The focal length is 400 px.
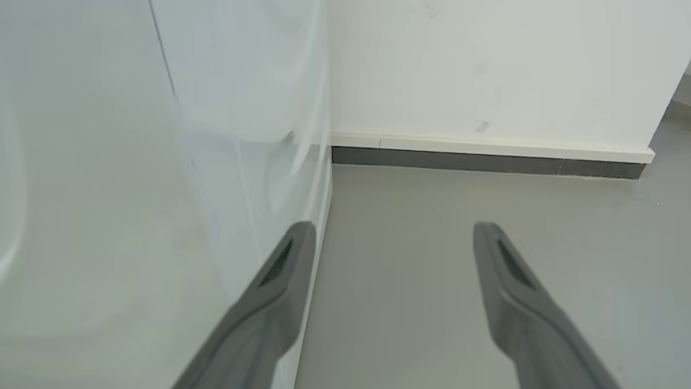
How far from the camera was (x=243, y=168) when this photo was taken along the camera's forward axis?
0.277m

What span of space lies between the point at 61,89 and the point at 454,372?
50.3 centimetres

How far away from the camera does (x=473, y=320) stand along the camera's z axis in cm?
56.9

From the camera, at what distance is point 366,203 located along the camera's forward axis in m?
0.797

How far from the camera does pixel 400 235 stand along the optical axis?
723mm

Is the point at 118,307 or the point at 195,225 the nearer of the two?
the point at 195,225

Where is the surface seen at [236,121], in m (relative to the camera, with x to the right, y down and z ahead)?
(-0.067, -0.045, 0.261)

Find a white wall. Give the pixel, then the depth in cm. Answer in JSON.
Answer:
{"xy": [520, 28], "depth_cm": 71.2}

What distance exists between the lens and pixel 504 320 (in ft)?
0.273

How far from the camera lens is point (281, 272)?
0.302ft

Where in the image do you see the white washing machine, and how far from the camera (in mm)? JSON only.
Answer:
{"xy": [72, 206], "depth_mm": 219}

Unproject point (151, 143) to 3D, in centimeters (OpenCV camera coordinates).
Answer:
(-8.7, -2.3, 19.1)

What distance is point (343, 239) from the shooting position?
2.361ft

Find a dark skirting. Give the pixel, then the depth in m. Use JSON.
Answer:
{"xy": [488, 163], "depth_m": 0.859}

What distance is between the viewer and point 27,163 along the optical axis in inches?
8.02

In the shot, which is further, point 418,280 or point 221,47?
point 418,280

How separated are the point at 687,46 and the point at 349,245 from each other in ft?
2.398

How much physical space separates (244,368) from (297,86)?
0.402 meters

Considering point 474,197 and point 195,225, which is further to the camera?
point 474,197

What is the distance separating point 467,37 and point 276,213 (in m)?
0.554
